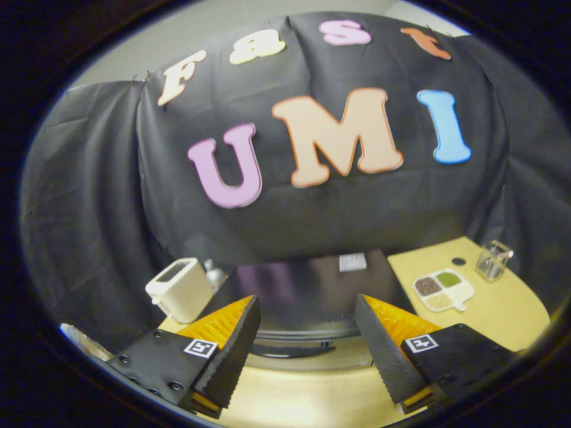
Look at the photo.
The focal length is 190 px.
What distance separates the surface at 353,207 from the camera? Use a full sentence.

Seen from the camera, the surface at 353,207 lies at a depth of 60.1 centimeters.

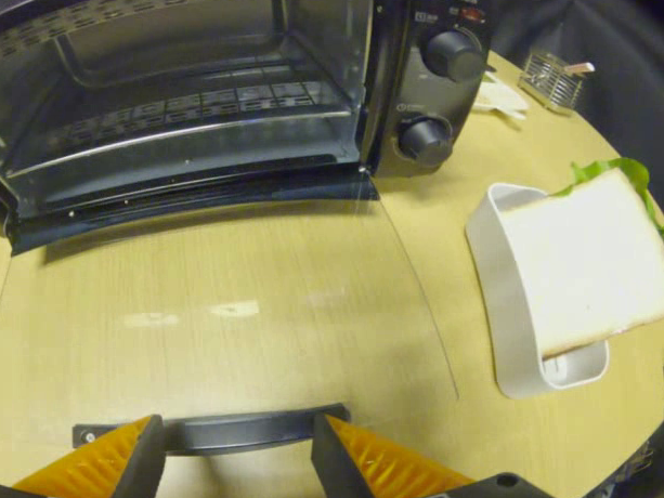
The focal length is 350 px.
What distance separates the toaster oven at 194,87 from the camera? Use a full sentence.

Seen from the camera, the toaster oven at 194,87 lies at a depth of 26.0 centimeters.

